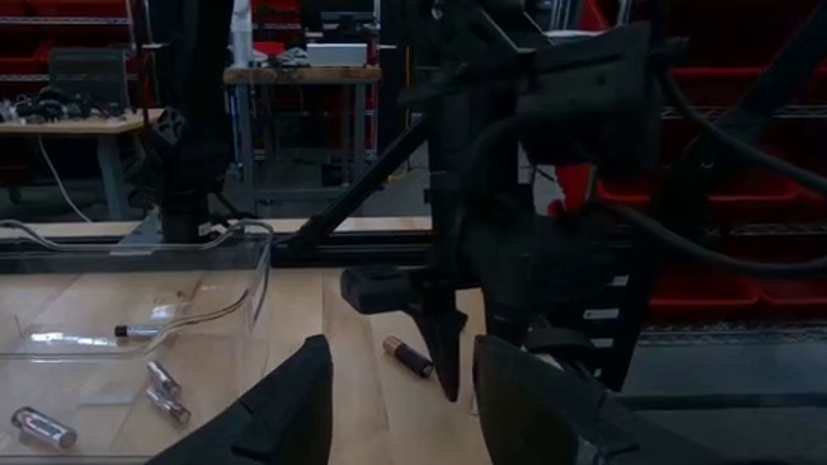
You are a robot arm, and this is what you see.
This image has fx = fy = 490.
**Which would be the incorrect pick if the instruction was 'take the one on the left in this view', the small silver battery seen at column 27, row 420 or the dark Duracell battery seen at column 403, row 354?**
the dark Duracell battery

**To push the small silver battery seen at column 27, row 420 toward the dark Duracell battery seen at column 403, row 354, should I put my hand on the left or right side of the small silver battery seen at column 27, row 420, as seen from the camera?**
left

